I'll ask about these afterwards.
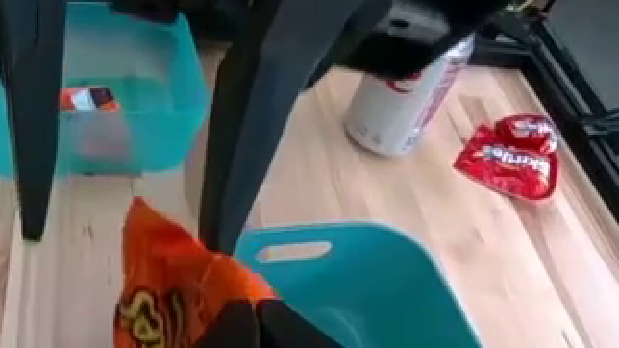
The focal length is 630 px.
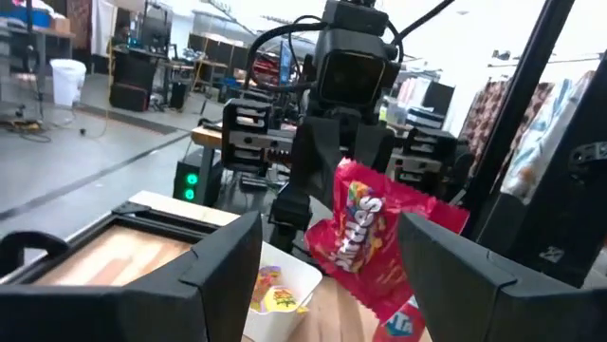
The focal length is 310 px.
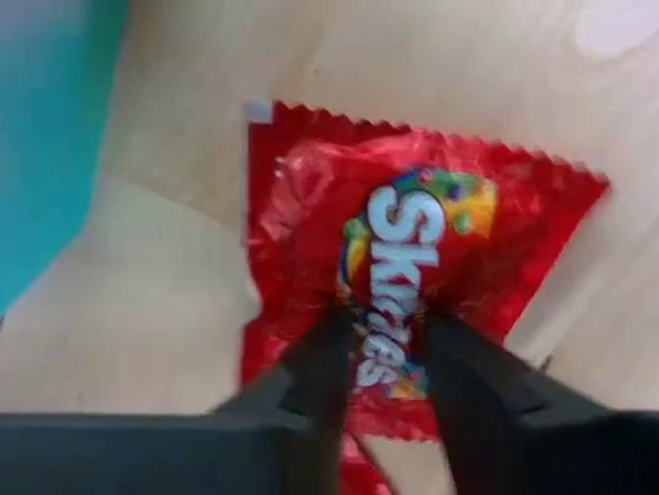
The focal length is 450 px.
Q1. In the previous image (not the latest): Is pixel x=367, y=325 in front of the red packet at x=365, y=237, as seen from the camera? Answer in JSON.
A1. {"value": false}

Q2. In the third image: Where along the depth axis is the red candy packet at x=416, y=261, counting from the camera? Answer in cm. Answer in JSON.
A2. {"value_cm": 8.9}

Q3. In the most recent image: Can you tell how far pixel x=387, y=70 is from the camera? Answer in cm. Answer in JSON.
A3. {"value_cm": 8.7}

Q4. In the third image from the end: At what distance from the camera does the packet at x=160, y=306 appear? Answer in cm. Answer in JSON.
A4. {"value_cm": 13.6}

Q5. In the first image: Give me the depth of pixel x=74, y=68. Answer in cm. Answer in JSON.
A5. {"value_cm": 50.1}

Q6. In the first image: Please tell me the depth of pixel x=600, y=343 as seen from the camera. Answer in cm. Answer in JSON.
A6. {"value_cm": 48.1}

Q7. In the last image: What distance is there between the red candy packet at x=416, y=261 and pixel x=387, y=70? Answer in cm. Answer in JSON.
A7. {"value_cm": 3.8}

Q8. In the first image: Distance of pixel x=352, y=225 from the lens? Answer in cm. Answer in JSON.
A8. {"value_cm": 37.5}

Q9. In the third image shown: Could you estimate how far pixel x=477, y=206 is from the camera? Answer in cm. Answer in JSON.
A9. {"value_cm": 8.4}

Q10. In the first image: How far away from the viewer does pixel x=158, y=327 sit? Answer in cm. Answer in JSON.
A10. {"value_cm": 13.6}

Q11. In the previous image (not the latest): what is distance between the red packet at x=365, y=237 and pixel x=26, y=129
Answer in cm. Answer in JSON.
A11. {"value_cm": 446.4}

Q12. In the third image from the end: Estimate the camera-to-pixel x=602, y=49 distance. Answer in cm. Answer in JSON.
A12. {"value_cm": 277.8}

